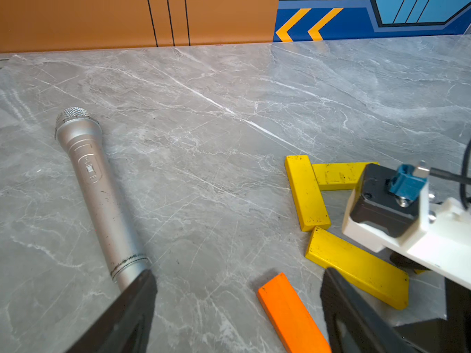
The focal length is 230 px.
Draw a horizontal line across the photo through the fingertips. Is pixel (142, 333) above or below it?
Pixel (142, 333) appears below the fingertips in the photo.
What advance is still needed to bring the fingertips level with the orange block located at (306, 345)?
It's 37 millimeters.
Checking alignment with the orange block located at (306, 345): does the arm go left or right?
Looks like right.
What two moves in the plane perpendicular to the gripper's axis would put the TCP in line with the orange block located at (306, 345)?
It's 53 millimeters right and 127 millimeters down in the gripper's frame.
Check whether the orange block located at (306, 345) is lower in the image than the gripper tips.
Yes.
